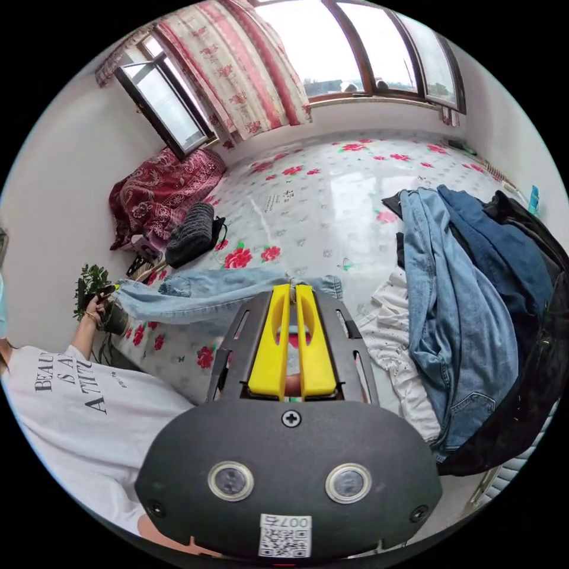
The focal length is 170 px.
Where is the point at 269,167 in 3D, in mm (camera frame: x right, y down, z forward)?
(-136, -1037, 1185)

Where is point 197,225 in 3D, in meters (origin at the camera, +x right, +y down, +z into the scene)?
(-0.470, -0.343, 0.775)

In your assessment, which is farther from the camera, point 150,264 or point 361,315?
point 150,264

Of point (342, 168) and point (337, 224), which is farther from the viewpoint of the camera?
point (342, 168)

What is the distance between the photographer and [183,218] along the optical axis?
1209 millimetres

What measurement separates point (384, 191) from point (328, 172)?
0.399m

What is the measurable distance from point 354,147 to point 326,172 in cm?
50.7

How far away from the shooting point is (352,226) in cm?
60.1

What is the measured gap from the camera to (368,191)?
674 mm

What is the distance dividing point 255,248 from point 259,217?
23.9 centimetres

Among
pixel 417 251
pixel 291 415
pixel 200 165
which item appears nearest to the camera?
pixel 291 415

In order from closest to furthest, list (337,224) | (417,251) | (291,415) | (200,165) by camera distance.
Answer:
(291,415)
(417,251)
(337,224)
(200,165)

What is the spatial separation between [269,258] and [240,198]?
70.0 centimetres

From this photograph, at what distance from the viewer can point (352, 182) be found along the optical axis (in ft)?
2.439

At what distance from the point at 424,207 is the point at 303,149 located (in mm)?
1303

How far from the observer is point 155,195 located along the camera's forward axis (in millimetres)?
973

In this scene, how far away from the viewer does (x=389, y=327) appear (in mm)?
386

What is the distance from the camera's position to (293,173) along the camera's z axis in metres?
0.987

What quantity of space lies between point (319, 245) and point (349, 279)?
0.629 feet

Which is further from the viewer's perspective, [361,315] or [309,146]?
[309,146]

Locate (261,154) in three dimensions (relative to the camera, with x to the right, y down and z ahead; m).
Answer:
(-0.263, -1.421, 1.406)

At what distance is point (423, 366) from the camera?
11.08 inches

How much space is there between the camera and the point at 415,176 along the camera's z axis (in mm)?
632
